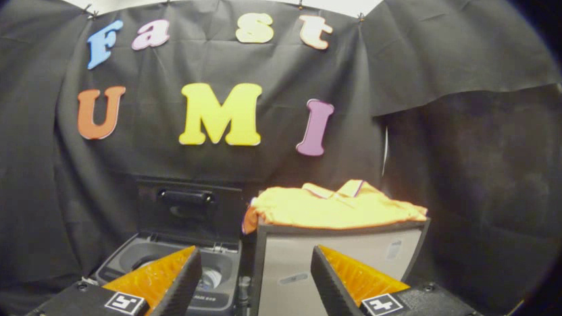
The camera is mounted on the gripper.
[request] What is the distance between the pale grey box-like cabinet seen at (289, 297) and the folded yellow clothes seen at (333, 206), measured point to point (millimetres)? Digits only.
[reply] 260
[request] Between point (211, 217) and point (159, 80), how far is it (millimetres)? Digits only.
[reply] 744
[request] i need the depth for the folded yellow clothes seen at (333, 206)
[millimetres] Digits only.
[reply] 466
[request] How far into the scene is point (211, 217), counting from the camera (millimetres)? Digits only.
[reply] 624
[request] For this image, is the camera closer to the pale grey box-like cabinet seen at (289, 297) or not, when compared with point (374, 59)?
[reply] yep
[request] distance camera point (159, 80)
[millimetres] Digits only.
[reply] 828
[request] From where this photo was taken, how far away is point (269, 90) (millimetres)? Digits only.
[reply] 916
